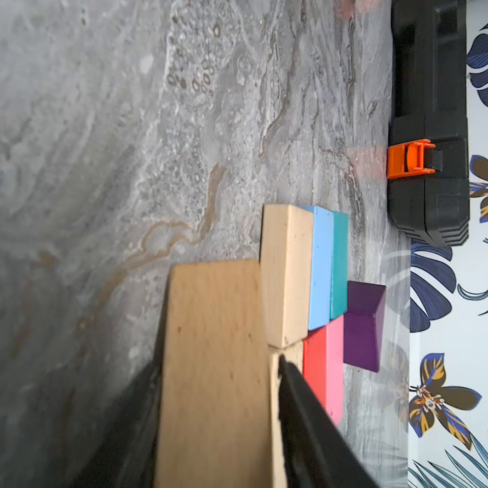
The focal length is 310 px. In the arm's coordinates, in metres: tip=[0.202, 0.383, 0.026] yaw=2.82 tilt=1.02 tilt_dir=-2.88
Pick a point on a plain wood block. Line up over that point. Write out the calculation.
Plain wood block: pixel (215, 427)
Where the gripper would land: (226, 382)
Gap right in the image ≈ -0.012 m
Gap up in the image ≈ -0.004 m
Image right, in the arm's axes = (cos(yaw), sin(yaw)) = (cos(2.82), sin(2.82)) = (-0.949, 0.316)
Image up, in the arm's axes = (-sin(yaw), cos(yaw)) = (-0.316, -0.949)
Move = gap right × image right + gap up × image up = -0.012 × (-0.949, 0.316) + (-0.004) × (-0.316, -0.949) = (0.013, 0.000) m
Target = tip + move = (0.202, 0.383) + (0.013, 0.000) = (0.215, 0.383) m
Distance to move = √(0.013² + 0.000²) = 0.013 m
Lined up already (within 0.02 m)? 0.013 < 0.02, so yes
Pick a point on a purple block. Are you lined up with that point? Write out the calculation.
Purple block: pixel (362, 345)
Where the gripper would land: (226, 382)
Gap right in the image ≈ 0.151 m
Gap up in the image ≈ -0.035 m, ignoring height (the point only appears above the landing spot because of the viewpoint)
Image right, in the arm's axes = (cos(yaw), sin(yaw)) = (cos(2.82), sin(2.82)) = (-0.949, 0.316)
Image up, in the arm's axes = (-sin(yaw), cos(yaw)) = (-0.316, -0.949)
Move = gap right × image right + gap up × image up = 0.151 × (-0.949, 0.316) + (-0.035) × (-0.316, -0.949) = (-0.132, 0.081) m
Target = tip + move = (0.202, 0.383) + (-0.132, 0.081) = (0.070, 0.464) m
Distance to move = √((-0.132)² + 0.081²) = 0.155 m
Lined up (within 0.02 m)? 0.155 ≥ 0.02, so no
